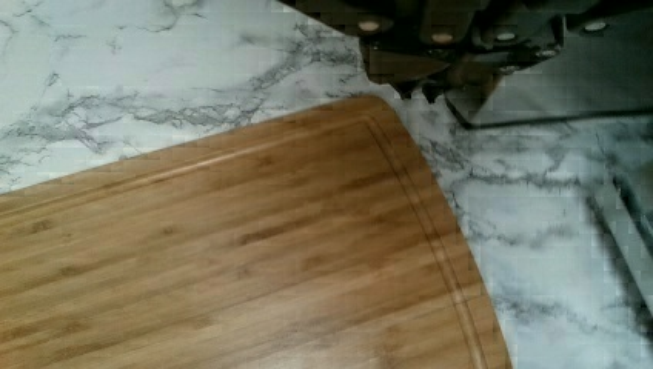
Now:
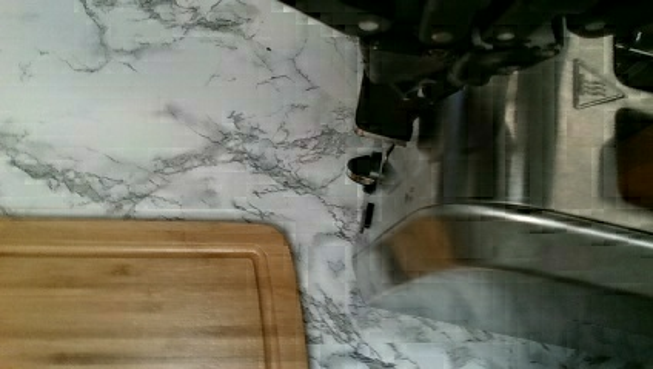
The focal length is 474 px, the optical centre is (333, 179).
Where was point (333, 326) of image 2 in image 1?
[445, 161]
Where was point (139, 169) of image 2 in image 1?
[241, 91]
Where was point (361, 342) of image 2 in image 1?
[473, 165]
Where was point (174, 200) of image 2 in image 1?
[279, 106]
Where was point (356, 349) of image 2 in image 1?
[471, 172]
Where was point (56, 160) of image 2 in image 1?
[171, 105]
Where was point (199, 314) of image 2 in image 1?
[340, 175]
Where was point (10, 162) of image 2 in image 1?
[133, 118]
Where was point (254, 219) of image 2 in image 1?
[351, 98]
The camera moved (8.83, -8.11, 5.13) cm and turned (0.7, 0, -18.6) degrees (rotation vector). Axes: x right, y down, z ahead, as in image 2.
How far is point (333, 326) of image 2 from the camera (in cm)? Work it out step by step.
In image 1: (445, 161)
Lens distortion: small
Without the rotation = (445, 161) rotated by (-0.7, 0, 18.6) degrees = (444, 203)
Disparity in y = 203 - 326 = -123 px
Pixels from centre = 203 - 179 = 24 px
Depth = (focal length × move down - pixels from centre × move ahead) / disparity = (474 × (-8.11) - 24 × 5.13) / (-123) = (-3844.14 - 123.12) / (-123) = -3967.26 / (-123) = 32.3 cm
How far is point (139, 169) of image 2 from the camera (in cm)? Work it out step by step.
In image 1: (241, 91)
Lens distortion: small
Without the rotation = (241, 91) rotated by (-0.7, 0, 18.6) degrees = (273, 72)
Disparity in x = 273 - 139 = 134 px
Pixels from centre = 273 - 333 = -60 px
Depth = (focal length × move right - pixels from centre × move ahead) / disparity = (474 × 8.83 - (-60) × 5.13) / 134 = (4185.42 - (-307.8)) / 134 = 4493.22 / 134 = 33.5 cm
